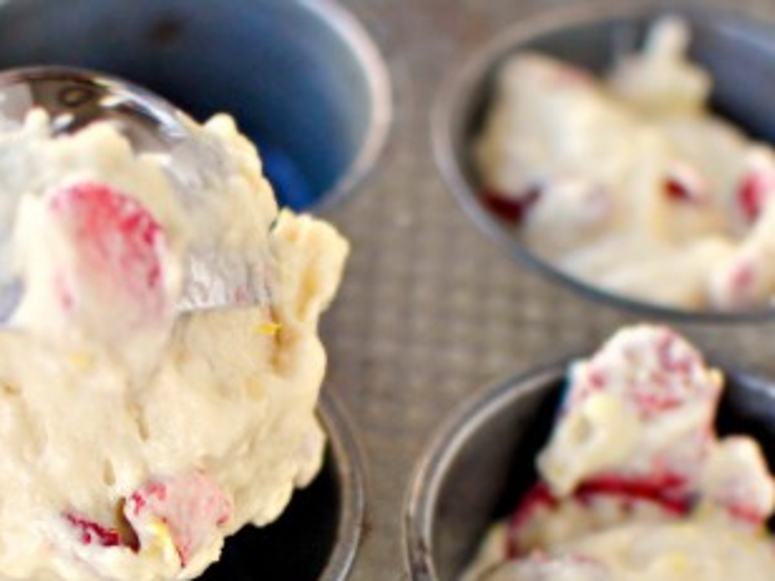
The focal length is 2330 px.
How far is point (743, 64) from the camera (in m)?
0.374
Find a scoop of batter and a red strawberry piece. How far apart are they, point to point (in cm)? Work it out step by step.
Scoop of batter: at (86, 350), depth ≈ 25.9 cm
Red strawberry piece: at (109, 247), depth ≈ 25.5 cm
Offset in the image plane ≈ 1.1 cm
Depth offset = 25.9 - 25.5 = 0.4 cm
Distance = sqrt(offset in the image plane^2 + depth offset^2) = sqrt(1.1^2 + 0.4^2) = 1.2 cm
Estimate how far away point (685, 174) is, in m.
0.361
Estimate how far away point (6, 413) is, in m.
0.276
